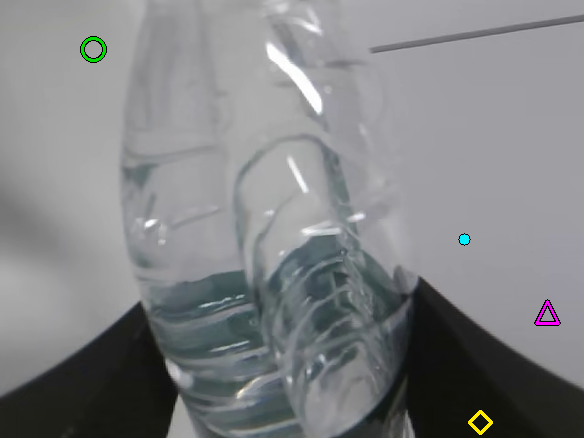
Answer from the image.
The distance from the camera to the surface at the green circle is 26.4 cm.
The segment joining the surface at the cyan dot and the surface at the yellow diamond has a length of 29.1 cm.
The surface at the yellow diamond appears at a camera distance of 7.0 cm.
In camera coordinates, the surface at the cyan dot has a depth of 34.2 cm.
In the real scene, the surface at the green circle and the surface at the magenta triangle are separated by 34.2 cm, point to point.
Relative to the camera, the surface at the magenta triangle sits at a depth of 31.4 cm.
